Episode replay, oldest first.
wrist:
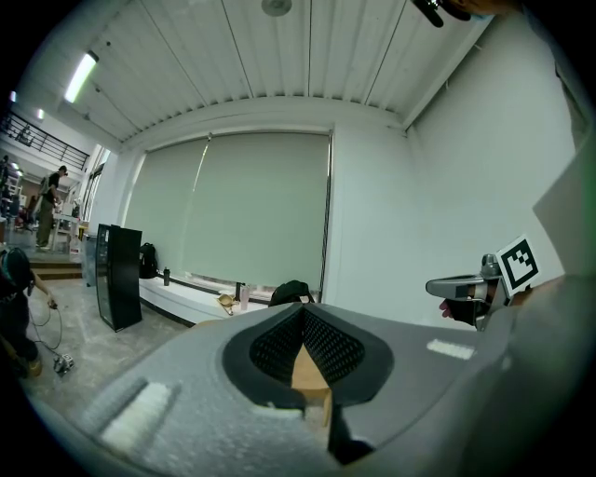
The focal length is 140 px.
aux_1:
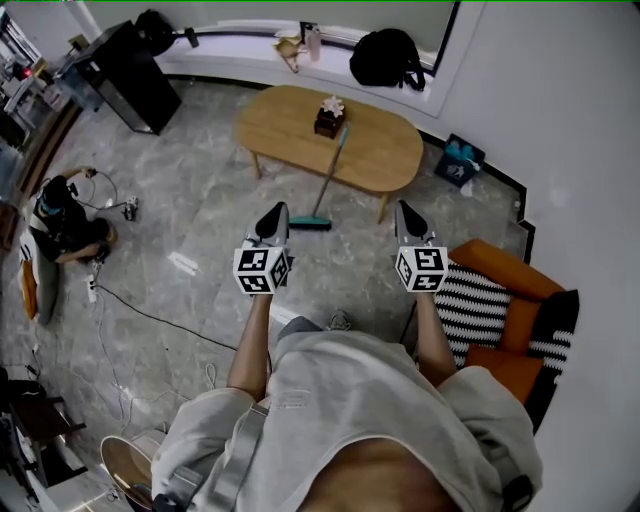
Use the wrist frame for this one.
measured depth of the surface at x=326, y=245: 1.44 m
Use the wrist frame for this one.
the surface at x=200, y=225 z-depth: 1.49 m
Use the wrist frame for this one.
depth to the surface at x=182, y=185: 1.55 m
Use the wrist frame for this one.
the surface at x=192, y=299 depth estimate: 1.23 m
